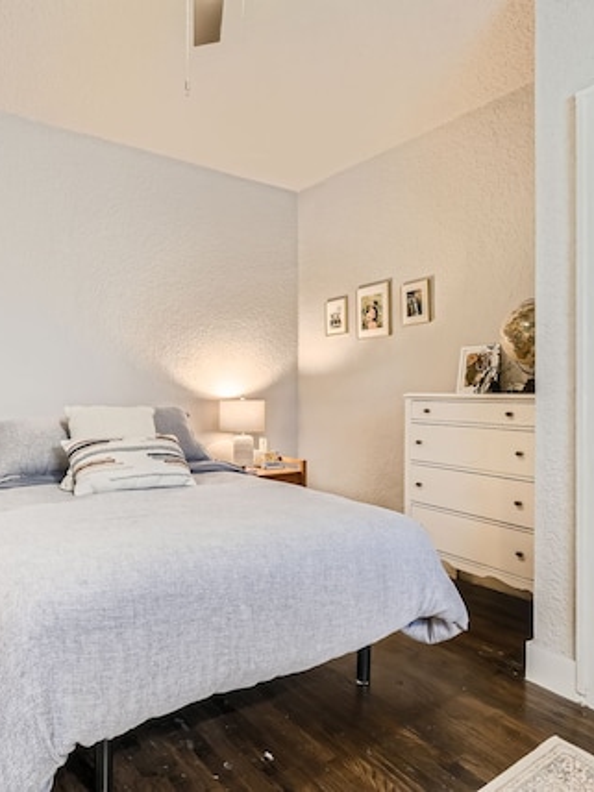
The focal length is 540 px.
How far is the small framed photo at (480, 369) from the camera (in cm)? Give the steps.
Edges: (477, 345), (477, 394)
True size: about 26.9 cm
Size in pixels = 394 - 345 = 49 px
Distance from the camera = focal length * true size / size in pixels = 540 * 26.9 / 49 = 296.4 cm
